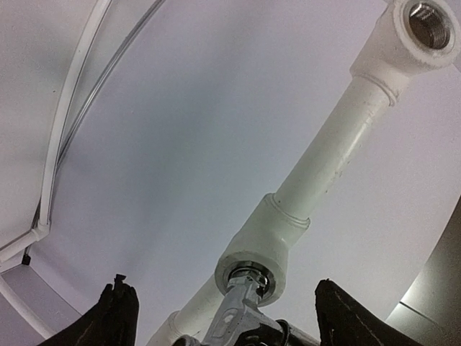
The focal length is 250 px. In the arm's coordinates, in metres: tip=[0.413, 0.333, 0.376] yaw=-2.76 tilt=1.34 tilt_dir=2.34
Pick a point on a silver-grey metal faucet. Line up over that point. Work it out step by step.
Silver-grey metal faucet: at (241, 306)
Where the gripper would land: (230, 297)
Error right in the image: about -0.001 m
Error up in the image: about 0.001 m
Image right, in the arm's axes = (cos(yaw), sin(yaw)) = (cos(-2.76), sin(-2.76)) = (-0.928, -0.372)
Image up, in the arm's axes = (-sin(yaw), cos(yaw)) = (0.372, -0.928)
Move = error right * image right + error up * image up = -0.001 * (-0.928, -0.372) + 0.001 * (0.372, -0.928) = (0.001, -0.001) m
Goal = tip + move = (0.413, 0.333) + (0.001, -0.001) = (0.414, 0.332) m
Distance to move = sqrt(0.001^2 + (-0.001)^2) = 0.001 m
Lined up already (within 0.02 m)? 0.001 < 0.02, so yes
